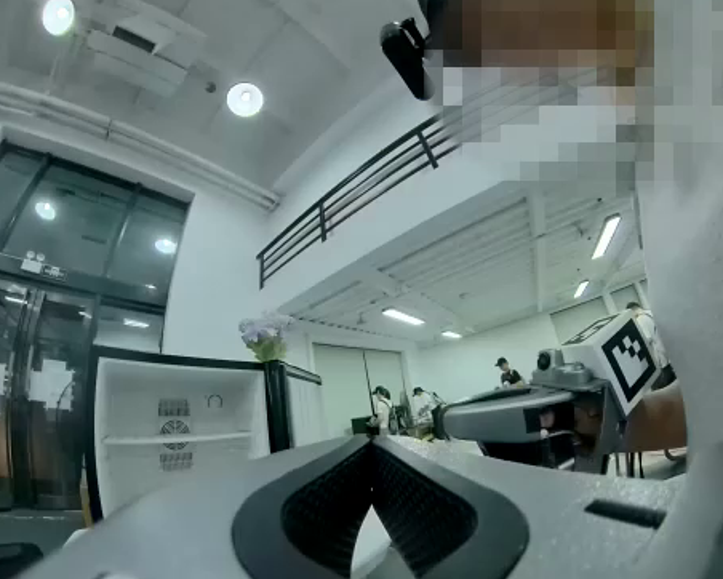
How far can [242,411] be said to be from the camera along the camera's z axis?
24.01 inches

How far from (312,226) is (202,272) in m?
1.873

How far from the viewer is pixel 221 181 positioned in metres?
4.017

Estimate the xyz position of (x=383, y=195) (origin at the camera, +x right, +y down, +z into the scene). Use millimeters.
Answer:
(244, -1099, 2774)

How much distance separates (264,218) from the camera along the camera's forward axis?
487.7 cm

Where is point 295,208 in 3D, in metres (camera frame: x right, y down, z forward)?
(-1.164, -1.435, 4.174)

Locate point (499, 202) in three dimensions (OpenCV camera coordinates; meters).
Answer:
(1.399, -0.930, 2.240)

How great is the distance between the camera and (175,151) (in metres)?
3.208

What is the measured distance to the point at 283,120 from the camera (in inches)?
147.73

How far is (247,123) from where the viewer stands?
365.2cm

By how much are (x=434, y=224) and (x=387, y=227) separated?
0.495m

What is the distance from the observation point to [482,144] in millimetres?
2084

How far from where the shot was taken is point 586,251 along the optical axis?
303.5 cm

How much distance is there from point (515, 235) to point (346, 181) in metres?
2.366

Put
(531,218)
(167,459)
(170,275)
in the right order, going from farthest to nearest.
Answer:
(170,275) → (531,218) → (167,459)

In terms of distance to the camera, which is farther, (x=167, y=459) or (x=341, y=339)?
(x=341, y=339)

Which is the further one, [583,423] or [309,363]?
[309,363]

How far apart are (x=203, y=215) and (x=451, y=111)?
4064 millimetres

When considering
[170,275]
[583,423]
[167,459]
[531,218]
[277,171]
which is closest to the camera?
[583,423]

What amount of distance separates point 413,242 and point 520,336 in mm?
5243

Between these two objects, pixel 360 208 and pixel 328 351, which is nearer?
pixel 360 208

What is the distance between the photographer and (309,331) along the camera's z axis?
182.26 inches

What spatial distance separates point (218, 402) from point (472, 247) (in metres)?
3.100
